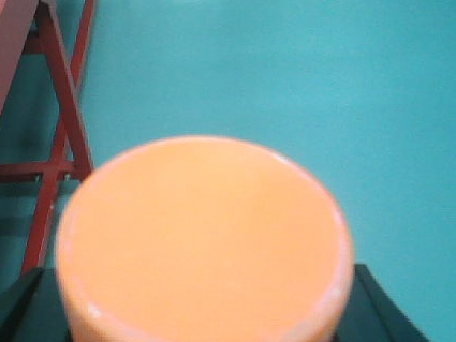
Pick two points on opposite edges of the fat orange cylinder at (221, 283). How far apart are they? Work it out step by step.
True span ~ 4.8 cm
Endpoints: (58, 283), (352, 283)
Span in the image = 352 - 58 = 294 px
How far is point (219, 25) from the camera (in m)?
2.15
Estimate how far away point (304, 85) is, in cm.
185.5
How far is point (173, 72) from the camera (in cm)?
194.0
